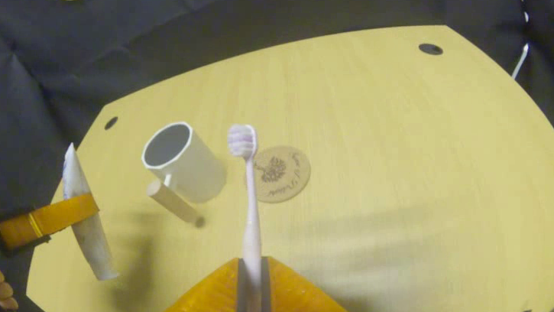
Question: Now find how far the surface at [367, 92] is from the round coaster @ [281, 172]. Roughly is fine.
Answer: About 23 cm apart.

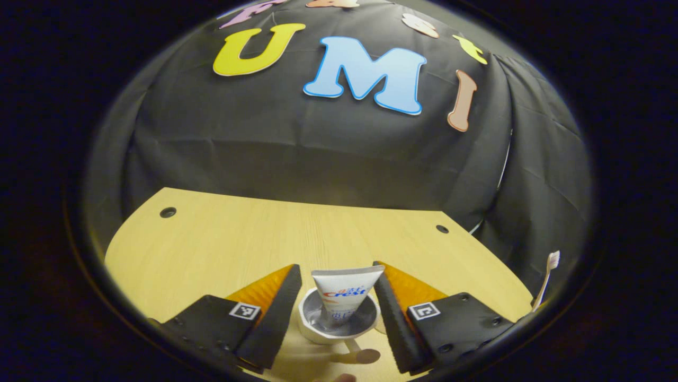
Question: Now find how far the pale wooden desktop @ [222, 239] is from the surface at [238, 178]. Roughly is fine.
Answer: About 25 cm apart.

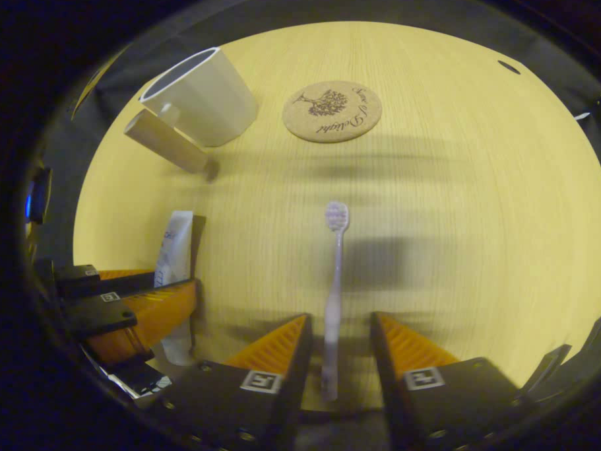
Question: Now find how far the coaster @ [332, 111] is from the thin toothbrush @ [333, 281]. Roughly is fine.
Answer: About 17 cm apart.

